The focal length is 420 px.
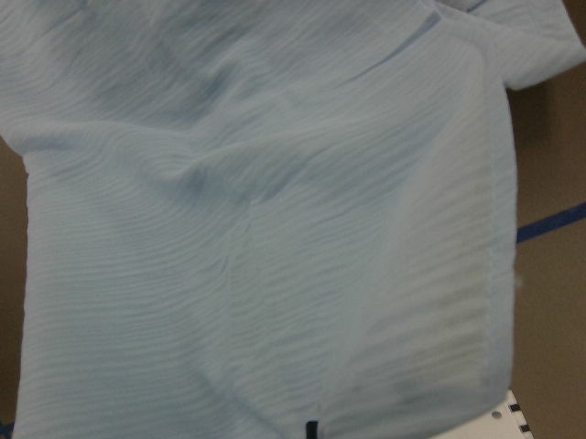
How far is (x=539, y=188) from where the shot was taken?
0.27m

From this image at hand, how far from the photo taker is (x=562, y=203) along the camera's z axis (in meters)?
0.27

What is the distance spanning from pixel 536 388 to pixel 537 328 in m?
0.04

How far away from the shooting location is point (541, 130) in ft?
0.85

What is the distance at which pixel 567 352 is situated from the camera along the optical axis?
0.28 metres

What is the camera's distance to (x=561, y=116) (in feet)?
0.83

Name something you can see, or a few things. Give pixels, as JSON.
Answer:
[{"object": "cloth", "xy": [275, 229]}]

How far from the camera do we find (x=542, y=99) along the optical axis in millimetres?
254

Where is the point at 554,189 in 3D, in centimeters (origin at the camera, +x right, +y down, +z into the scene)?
(16.3, -1.8, 26.4)

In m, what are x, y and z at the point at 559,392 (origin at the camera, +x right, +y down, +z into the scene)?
(0.183, 0.121, 0.291)

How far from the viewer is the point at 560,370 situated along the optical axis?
28.7cm

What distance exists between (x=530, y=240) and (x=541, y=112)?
3.19 inches

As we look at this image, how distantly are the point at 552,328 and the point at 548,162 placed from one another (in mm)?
112

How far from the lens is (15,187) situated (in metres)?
0.36
